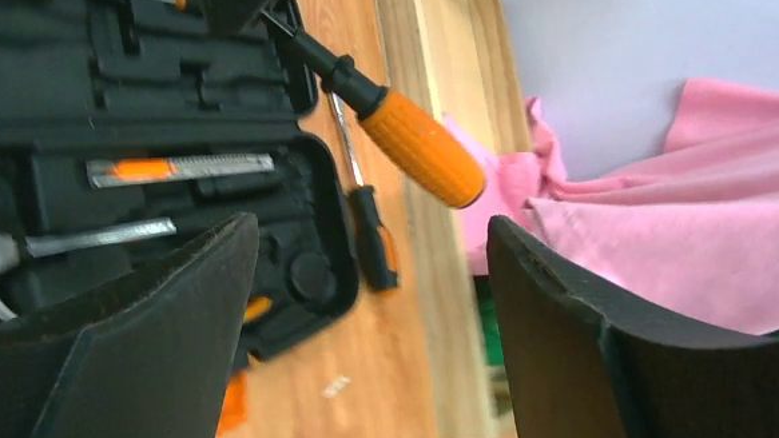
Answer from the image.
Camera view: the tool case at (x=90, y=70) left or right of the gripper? I'm going with left.
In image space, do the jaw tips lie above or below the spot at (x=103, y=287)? In the image, the jaw tips are above the spot at (x=103, y=287).
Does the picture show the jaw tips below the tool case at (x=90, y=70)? Yes.
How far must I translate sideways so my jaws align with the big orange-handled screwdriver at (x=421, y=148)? 1.8 cm to the right or so.
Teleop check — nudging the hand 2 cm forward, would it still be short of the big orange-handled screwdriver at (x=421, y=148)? yes
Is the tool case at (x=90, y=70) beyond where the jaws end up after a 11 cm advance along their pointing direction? yes
